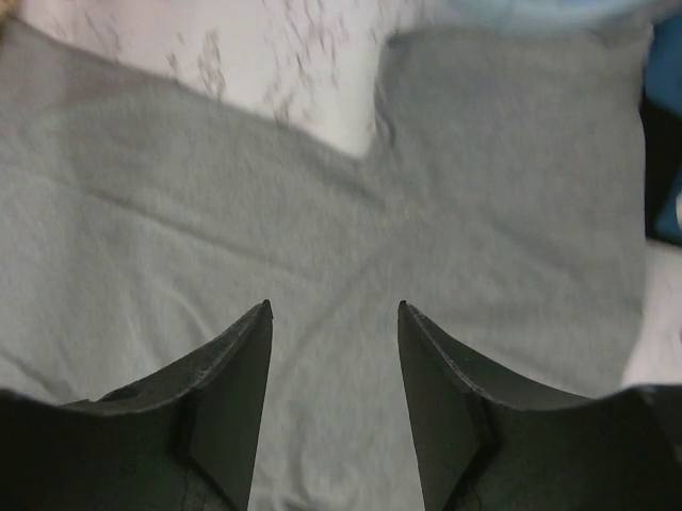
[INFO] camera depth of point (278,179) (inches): 13.3
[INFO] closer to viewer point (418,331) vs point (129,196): point (418,331)
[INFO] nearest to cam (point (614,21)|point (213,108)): point (614,21)
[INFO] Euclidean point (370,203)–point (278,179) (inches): 3.1
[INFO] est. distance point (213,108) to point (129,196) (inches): 4.7
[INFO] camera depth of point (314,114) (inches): 12.8
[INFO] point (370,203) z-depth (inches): 12.5
